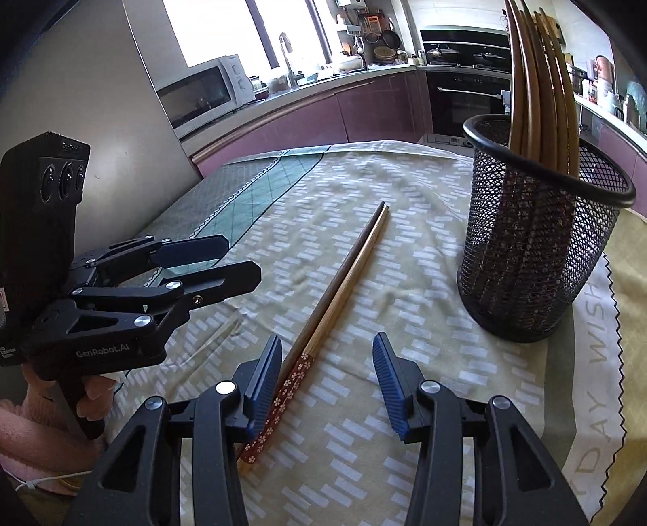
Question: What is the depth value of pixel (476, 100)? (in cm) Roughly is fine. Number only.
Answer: 139

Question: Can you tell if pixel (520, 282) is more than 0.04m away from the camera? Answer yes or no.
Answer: Yes

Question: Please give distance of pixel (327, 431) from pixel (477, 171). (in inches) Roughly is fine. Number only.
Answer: 6

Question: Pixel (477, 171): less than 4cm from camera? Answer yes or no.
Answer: No

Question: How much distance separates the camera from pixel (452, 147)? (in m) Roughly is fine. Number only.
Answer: 1.82

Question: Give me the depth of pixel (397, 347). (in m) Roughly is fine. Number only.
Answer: 0.13

